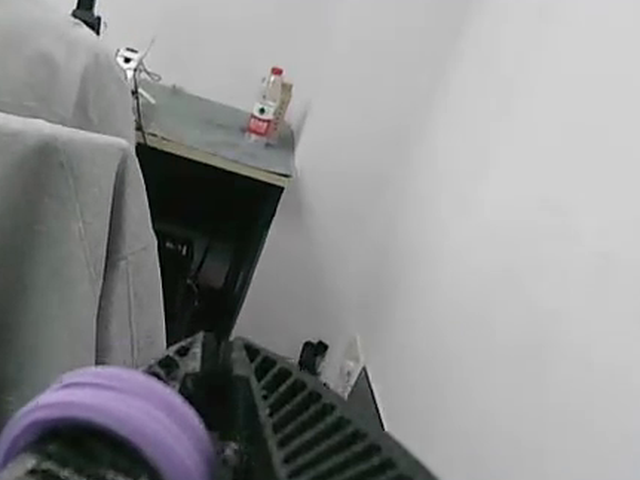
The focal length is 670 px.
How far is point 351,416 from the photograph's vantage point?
0.103 metres

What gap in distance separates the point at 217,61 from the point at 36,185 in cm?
155.6

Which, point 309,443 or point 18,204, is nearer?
point 309,443

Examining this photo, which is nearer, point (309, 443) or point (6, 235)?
point (309, 443)

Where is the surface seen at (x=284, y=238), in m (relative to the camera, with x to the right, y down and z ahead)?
(-0.103, -0.004, 1.923)

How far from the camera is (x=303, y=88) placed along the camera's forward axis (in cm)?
213.3

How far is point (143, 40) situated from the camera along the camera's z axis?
6.757 feet

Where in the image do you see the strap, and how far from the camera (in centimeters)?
(190, 479), 9.5 centimeters

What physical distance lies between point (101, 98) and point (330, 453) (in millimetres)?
820

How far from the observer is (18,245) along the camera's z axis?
2.037ft

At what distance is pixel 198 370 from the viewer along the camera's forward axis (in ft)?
0.384

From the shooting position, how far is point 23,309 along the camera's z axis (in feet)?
2.095

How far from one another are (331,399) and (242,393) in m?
0.017

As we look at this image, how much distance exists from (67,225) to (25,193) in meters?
0.048

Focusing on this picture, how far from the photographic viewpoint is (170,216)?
1.833 meters

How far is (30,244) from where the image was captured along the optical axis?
625 mm

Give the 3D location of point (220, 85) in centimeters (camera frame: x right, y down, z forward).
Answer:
(-31.5, -48.9, 210.5)
